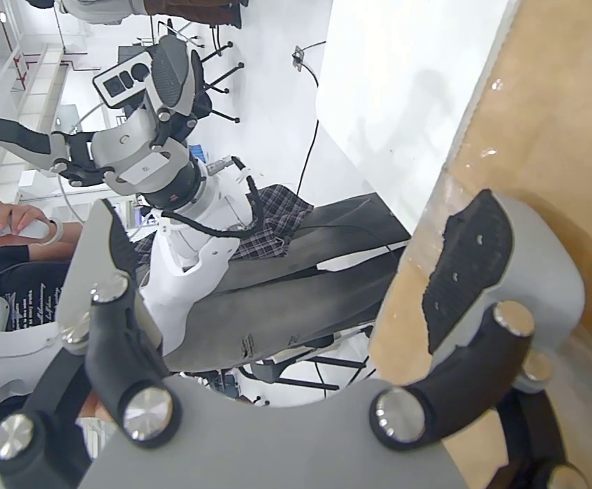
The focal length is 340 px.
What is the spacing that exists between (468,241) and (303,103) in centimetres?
205.6

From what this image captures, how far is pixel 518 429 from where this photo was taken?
7.5 cm

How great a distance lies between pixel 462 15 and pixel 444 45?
29 millimetres

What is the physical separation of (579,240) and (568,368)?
0.117 feet

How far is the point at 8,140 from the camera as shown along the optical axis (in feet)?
0.70

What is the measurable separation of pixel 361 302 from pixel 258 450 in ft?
2.83

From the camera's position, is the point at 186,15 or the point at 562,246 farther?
the point at 186,15

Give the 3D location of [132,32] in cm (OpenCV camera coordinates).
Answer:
(-255.3, -321.2, 454.1)

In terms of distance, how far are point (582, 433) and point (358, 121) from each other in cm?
39.8

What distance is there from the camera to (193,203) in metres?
0.33

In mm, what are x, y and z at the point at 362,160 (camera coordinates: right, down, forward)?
(86, -111, 438)

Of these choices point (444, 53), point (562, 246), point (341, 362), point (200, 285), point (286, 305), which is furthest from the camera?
point (341, 362)

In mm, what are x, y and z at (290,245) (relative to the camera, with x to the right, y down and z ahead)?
(-19, 2, 830)

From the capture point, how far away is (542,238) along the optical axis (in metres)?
0.08

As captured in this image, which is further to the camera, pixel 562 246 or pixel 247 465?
pixel 562 246

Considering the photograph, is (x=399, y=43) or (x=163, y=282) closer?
(x=399, y=43)

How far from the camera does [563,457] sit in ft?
0.23

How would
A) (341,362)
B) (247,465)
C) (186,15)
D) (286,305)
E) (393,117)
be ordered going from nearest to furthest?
(247,465), (393,117), (286,305), (341,362), (186,15)

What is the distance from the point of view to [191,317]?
0.75m

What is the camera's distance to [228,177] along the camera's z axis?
356 mm

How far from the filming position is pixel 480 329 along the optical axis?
71mm

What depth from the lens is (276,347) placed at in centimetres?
82.2

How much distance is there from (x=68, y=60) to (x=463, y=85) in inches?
256.20
